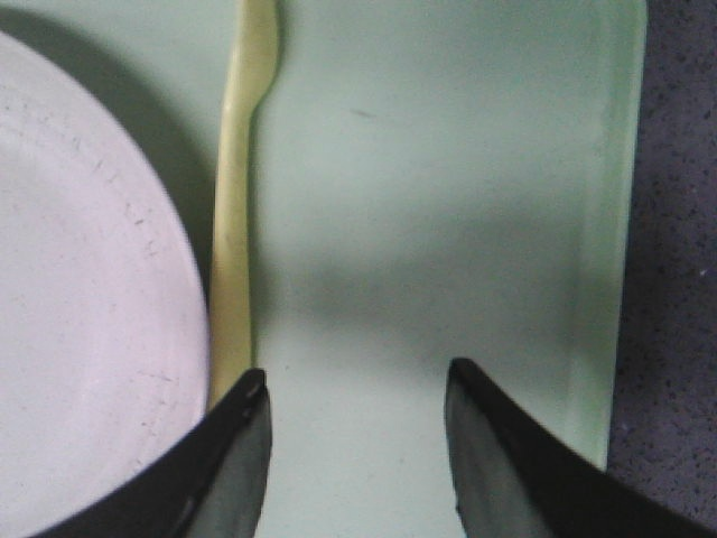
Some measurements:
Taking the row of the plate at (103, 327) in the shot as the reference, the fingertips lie below it.
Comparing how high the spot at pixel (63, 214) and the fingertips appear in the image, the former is higher.
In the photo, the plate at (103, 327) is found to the left of the gripper.
